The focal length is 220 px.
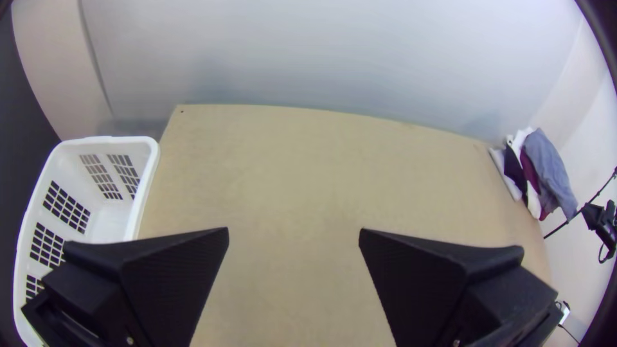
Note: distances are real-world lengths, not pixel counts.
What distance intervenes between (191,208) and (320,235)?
21.2cm

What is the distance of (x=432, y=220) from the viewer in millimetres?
377

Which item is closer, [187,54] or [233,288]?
[233,288]

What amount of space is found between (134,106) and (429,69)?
3.156ft

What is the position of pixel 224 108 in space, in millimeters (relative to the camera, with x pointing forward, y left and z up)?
(478, 157, 159)

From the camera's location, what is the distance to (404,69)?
20.66 inches

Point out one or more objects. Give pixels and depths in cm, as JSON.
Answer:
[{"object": "white basket", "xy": [149, 174], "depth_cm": 34.5}]

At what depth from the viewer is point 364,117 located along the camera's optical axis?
0.524 metres

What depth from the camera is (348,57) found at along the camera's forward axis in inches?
20.18

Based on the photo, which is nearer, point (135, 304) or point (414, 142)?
point (135, 304)

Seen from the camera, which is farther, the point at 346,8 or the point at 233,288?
the point at 346,8

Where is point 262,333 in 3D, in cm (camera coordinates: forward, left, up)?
(24.4, 4.1, -21.1)

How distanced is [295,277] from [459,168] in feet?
1.680

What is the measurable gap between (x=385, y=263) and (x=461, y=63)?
739mm

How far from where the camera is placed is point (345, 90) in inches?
23.61

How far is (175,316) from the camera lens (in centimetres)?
5.7

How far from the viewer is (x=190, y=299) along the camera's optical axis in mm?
68

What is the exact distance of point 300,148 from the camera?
17.13 inches
